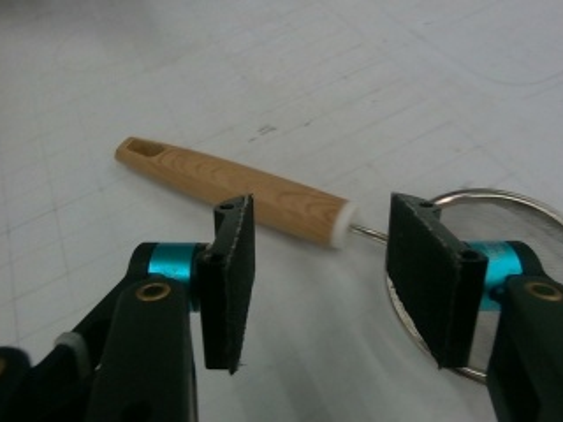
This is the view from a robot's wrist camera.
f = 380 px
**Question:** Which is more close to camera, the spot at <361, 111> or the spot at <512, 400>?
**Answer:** the spot at <512, 400>

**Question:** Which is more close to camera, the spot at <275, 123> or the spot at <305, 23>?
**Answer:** the spot at <275, 123>

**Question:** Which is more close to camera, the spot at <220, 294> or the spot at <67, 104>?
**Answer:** the spot at <220, 294>

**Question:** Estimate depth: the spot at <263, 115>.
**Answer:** about 20.4 centimetres

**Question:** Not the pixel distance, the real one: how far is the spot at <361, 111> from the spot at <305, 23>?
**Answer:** about 9.1 centimetres

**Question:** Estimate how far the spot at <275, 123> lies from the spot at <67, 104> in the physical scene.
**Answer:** about 13.3 centimetres

